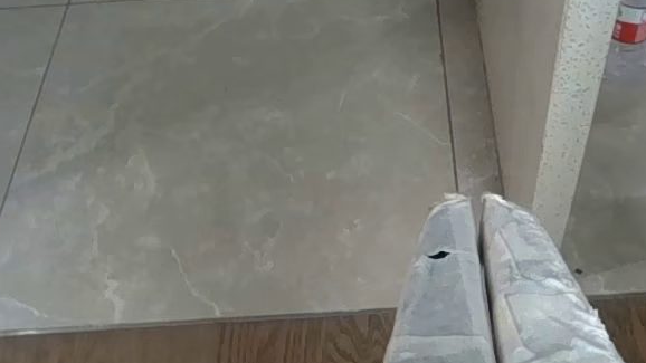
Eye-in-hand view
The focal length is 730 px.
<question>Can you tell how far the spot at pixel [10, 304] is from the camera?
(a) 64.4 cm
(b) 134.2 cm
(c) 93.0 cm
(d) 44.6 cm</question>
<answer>c</answer>
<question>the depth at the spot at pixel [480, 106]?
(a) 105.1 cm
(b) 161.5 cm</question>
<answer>a</answer>
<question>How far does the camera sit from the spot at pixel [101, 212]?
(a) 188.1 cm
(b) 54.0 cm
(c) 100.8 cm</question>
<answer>c</answer>
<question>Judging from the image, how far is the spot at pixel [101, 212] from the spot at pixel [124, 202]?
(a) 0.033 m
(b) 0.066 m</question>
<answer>a</answer>
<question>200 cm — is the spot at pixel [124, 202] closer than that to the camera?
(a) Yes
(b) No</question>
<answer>a</answer>
